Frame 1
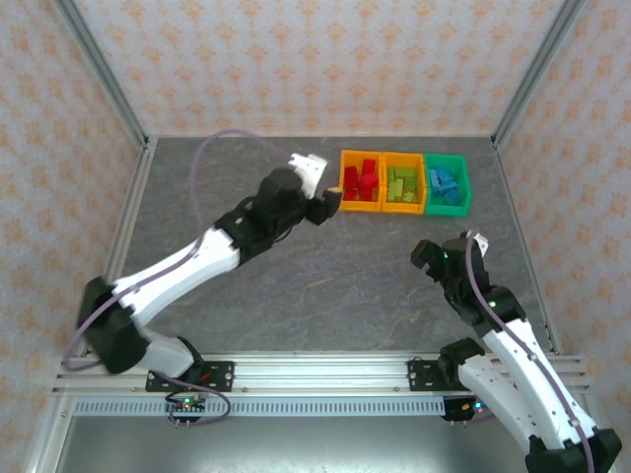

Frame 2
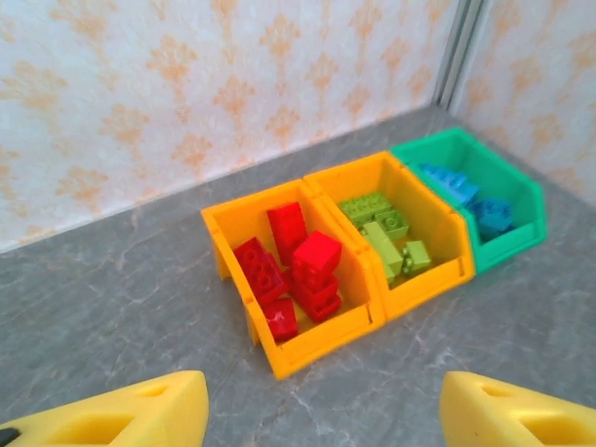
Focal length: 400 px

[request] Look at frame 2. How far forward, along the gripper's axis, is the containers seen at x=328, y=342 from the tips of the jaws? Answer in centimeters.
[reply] 22.1
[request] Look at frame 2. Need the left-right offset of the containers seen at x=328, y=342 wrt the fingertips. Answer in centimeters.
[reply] right: 0.5
